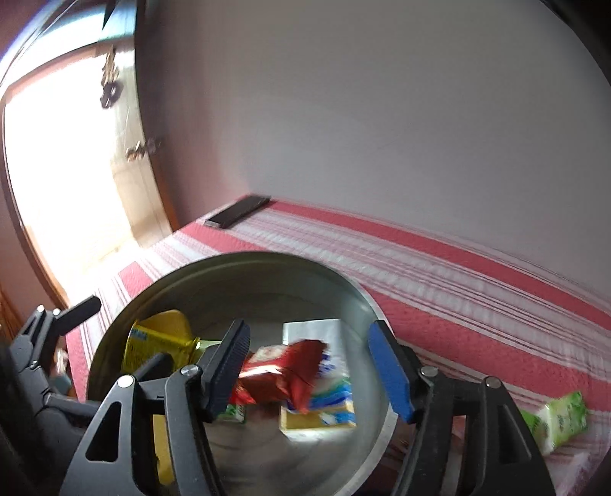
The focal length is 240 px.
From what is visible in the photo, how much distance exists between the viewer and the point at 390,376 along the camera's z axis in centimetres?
8.6

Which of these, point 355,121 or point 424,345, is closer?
point 424,345

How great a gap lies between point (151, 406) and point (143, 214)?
1161 mm

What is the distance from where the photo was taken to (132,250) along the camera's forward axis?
6.773 ft

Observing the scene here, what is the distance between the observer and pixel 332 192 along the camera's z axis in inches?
18.70

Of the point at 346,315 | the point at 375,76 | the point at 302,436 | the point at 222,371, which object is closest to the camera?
the point at 222,371

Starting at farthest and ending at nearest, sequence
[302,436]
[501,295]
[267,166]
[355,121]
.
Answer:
1. [267,166]
2. [355,121]
3. [501,295]
4. [302,436]

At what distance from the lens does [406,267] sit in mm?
309

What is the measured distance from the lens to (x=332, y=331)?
0.658ft

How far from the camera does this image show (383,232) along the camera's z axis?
0.389 m

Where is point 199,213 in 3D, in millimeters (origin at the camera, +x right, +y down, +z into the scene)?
(-437, -198, 858)

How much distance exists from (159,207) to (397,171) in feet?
2.722

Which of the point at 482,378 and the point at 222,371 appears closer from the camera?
the point at 222,371

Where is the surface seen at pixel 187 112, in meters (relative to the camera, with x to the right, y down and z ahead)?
(-0.397, -0.496, 0.582)

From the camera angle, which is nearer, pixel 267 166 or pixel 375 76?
pixel 375 76

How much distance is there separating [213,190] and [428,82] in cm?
69.0

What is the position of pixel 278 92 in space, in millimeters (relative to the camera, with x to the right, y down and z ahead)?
(-63, -365, 401)

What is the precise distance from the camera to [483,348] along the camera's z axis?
186 millimetres

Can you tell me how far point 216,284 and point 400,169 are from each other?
13.59 inches

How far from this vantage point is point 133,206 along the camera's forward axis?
3.149 ft

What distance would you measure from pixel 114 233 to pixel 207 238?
8.242ft

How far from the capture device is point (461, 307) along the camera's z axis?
0.779 feet

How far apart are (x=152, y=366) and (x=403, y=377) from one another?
126mm
